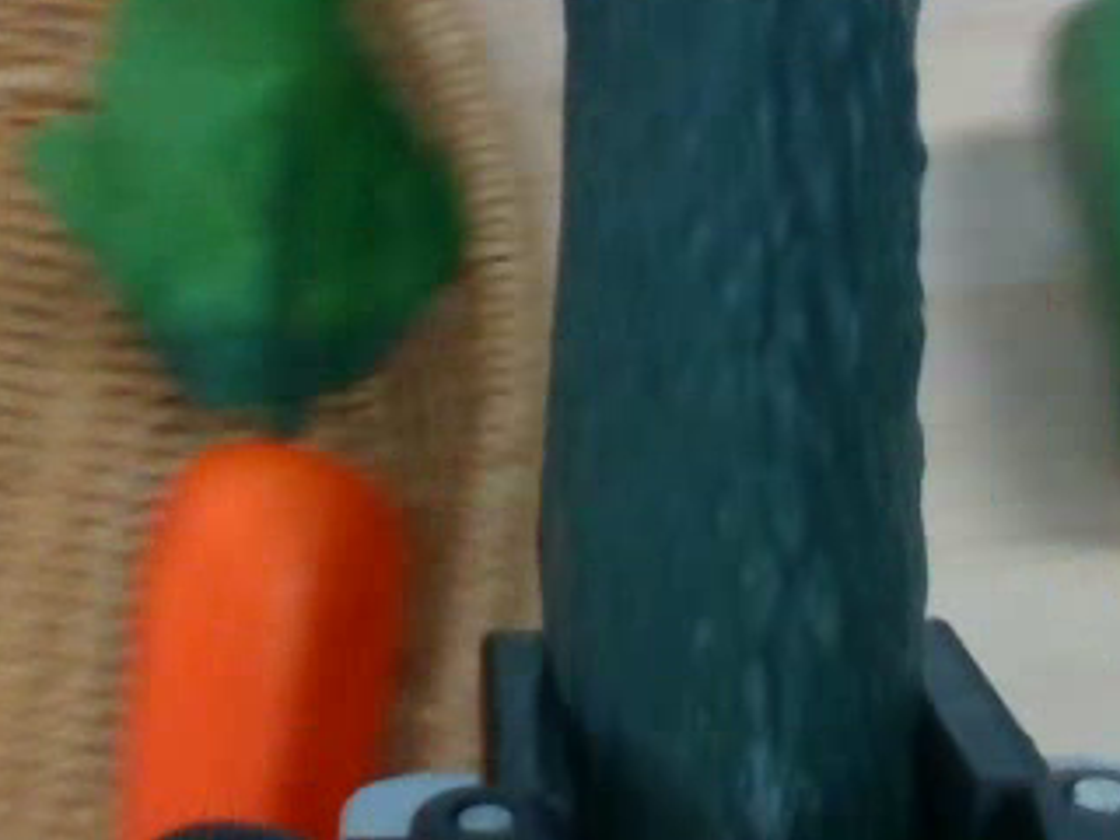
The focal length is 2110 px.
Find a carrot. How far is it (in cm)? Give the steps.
Position in the image: (267, 666)
Edges: (134, 645), (399, 665)
Apparent size = √((399 − 134)² + (665 − 645)²) = 266 px
True size ≈ 4.3 cm
Depth = focal length × true size ÷ apparent size = 2110 × 4.3 ÷ 266 = 34.1 cm
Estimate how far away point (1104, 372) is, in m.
0.34
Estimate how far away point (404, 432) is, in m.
0.36
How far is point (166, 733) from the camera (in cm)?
33.8
